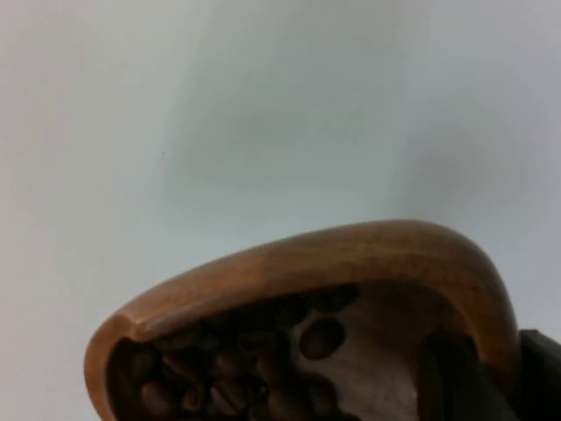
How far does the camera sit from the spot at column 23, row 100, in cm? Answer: Maybe 25.3 cm.
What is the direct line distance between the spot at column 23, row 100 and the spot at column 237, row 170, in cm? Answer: Somewhere around 10.5 cm.
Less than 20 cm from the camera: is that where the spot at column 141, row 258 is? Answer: No.
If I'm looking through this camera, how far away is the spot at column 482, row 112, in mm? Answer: It's about 259 mm away.
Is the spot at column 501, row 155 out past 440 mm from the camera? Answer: No.
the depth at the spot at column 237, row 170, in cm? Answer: Maybe 25.8 cm.
